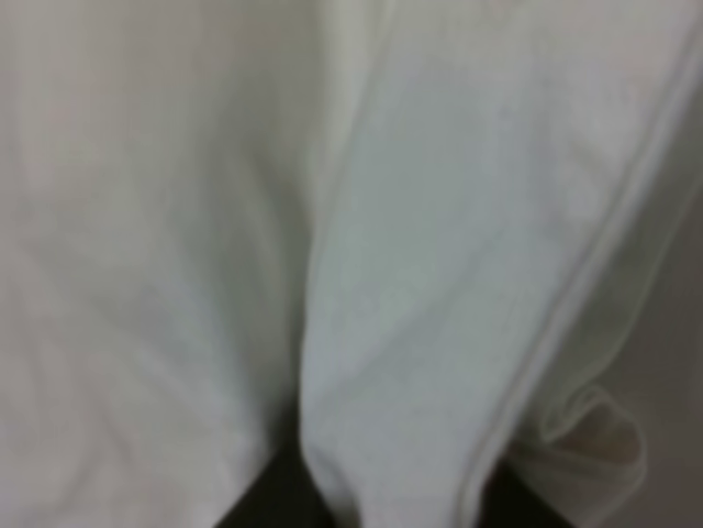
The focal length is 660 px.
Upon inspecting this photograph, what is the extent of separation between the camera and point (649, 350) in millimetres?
108
